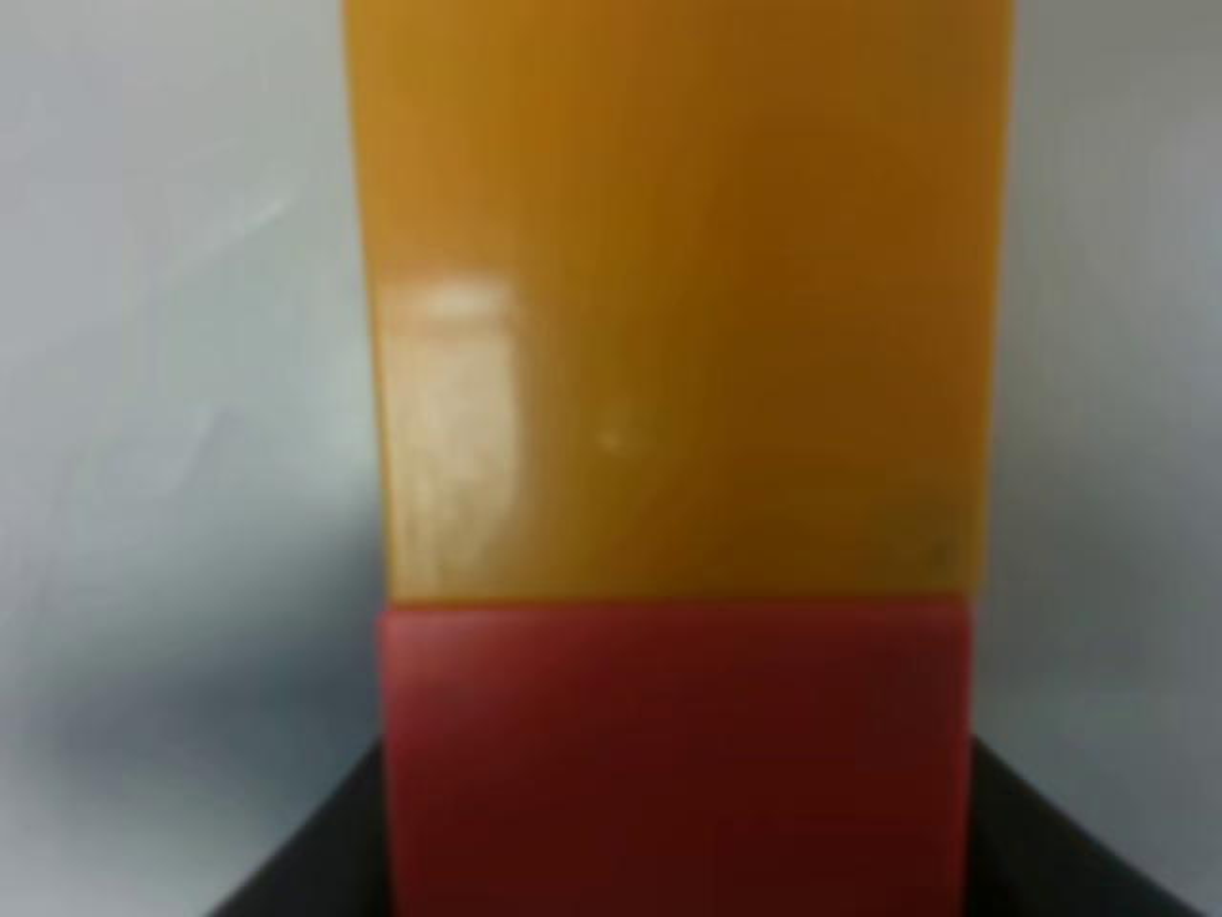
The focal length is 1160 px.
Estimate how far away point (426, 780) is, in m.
0.09
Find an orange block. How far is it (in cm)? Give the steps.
Pixel: (678, 306)
Edge pixels: (375, 300), (991, 300)
Span in the image = 991 - 375 = 616 px
True span: about 4.1 cm
Depth = focal length * true span / span in the image = 1160 * 4.1 / 616 = 7.7 cm
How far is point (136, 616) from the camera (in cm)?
11.3
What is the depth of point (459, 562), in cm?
8.2
